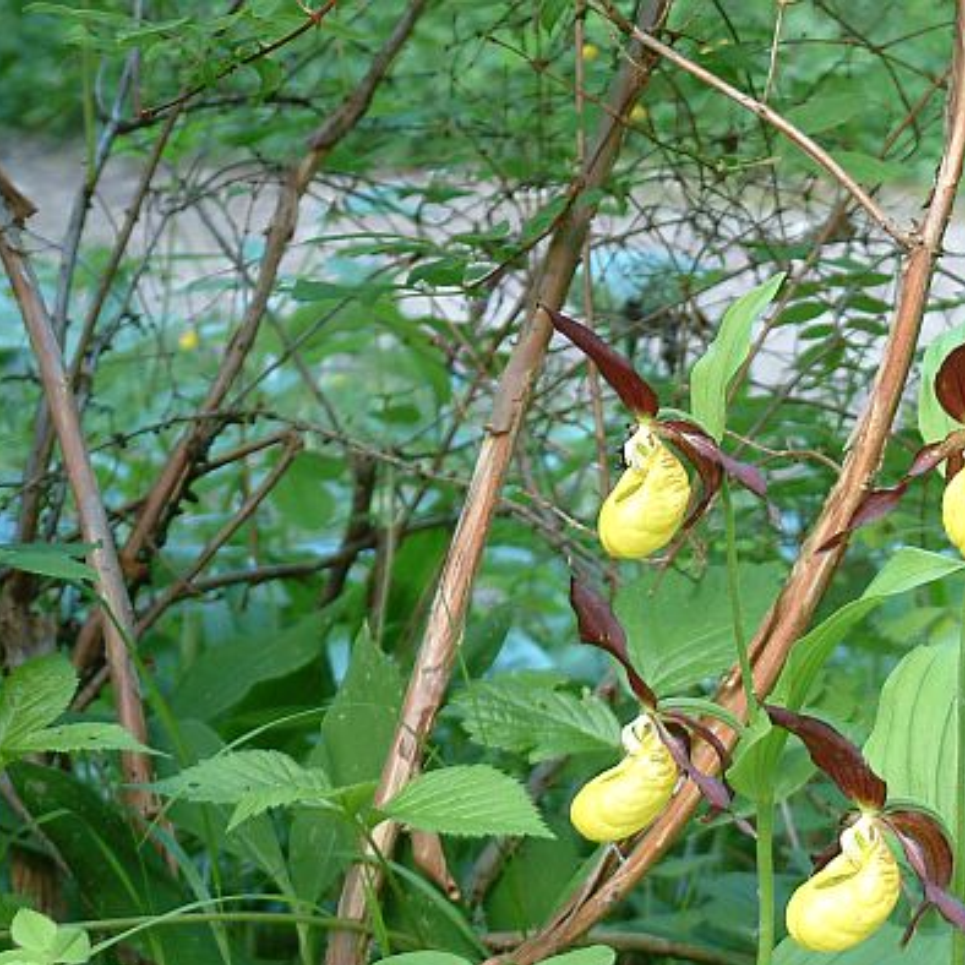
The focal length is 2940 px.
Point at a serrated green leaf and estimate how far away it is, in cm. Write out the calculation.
Pixel: (466, 804)
Edge pixels: (385, 804), (540, 814)
Size in pixels = √((540 - 385)² + (814 - 804)²) = 155 px
Actual size ≈ 5.1 cm
Depth = focal length · actual size / size in pixels = 2940 · 5.1 / 155 = 96.7 cm
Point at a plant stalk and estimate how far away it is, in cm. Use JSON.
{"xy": [958, 936], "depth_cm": 91.4}
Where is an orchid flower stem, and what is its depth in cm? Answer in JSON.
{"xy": [765, 914], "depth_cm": 90.4}
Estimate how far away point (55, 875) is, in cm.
114.0
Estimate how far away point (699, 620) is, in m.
1.049
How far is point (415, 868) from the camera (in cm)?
110.9
